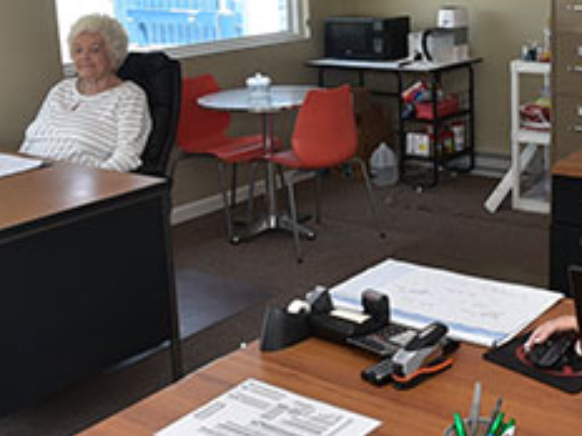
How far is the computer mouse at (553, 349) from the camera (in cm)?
162.3
